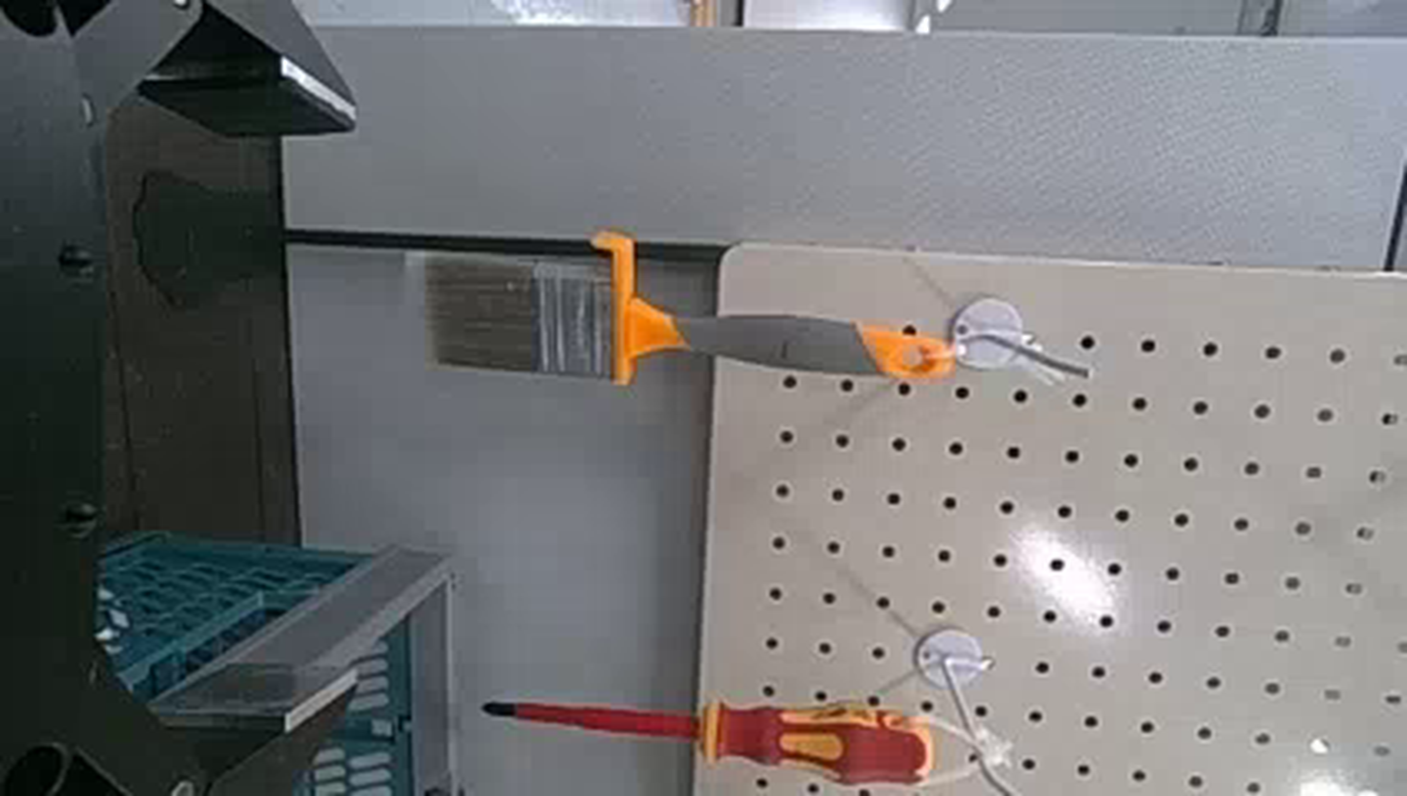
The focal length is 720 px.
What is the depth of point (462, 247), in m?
0.392
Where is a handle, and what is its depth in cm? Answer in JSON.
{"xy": [857, 744], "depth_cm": 30.6}
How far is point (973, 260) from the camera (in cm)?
35.2
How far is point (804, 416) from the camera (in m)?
0.375
